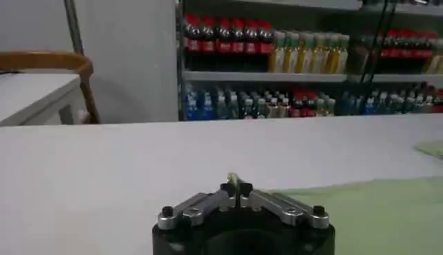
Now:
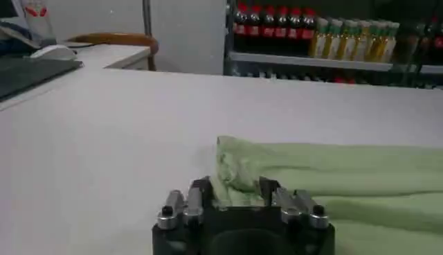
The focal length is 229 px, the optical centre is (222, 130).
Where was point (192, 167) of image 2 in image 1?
out of view
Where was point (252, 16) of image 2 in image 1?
[205, 29]
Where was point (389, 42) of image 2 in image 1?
[342, 54]
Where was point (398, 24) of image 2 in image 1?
[348, 37]
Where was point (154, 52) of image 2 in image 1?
[88, 75]
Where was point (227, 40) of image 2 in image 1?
[179, 58]
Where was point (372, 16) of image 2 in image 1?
[320, 28]
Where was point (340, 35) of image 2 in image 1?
[298, 48]
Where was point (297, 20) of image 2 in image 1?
[254, 34]
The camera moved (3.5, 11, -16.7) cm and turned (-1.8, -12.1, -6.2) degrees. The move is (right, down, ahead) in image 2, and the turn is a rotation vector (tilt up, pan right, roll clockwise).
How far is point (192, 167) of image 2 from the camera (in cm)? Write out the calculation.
In image 1: out of view, so can't triangulate
Depth: about 25.6 cm
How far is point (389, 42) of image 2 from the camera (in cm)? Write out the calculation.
In image 1: (342, 54)
Lens distortion: small
With the camera's turn undone = (342, 54) rotated by (1.8, 12.1, 6.2) degrees = (424, 52)
Disparity in x = 424 - 389 = 35 px
Pixels from centre = 424 - 222 = 202 px
Depth = (focal length * move right - pixels from centre * move ahead) / disparity = (229 * 3.5 - 202 * (-16.7)) / 35 = (801.5 - (-3373.4)) / 35 = 4174.9 / 35 = 119.3 cm
